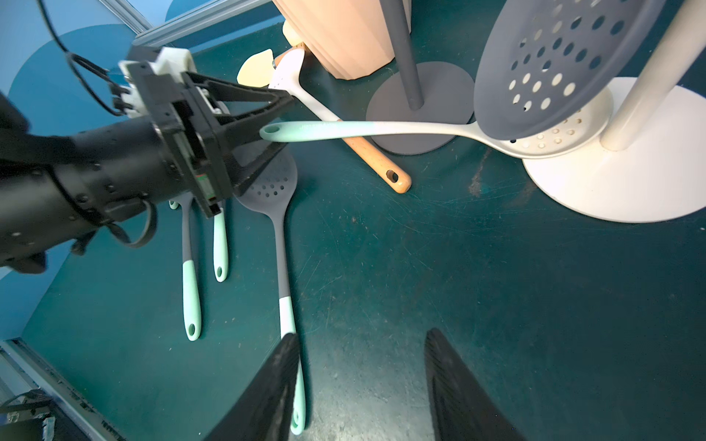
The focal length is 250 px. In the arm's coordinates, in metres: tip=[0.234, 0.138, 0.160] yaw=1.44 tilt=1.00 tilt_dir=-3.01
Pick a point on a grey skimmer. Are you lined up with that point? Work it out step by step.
Grey skimmer: at (553, 64)
Spot straight below the gripper: (419, 347)
Gap right in the picture: about 0.107 m
Gap up in the picture: about 0.126 m
Picture right, in the arm's axes = (cos(yaw), sin(yaw)) = (cos(1.44), sin(1.44)) = (0.130, 0.991)
Picture up, in the arm's axes = (-sin(yaw), cos(yaw)) = (-0.991, 0.130)
Move = gap right * picture right + gap up * picture up = 0.107 * (0.130, 0.991) + 0.126 * (-0.991, 0.130) = (-0.111, 0.122) m
Target = tip + move = (0.234, 0.138) + (-0.111, 0.122) = (0.123, 0.260) m
Length of the move = sqrt((-0.111)^2 + 0.122^2) = 0.165 m
Lined up (within 0.02 m)? 0.165 >= 0.02, so no
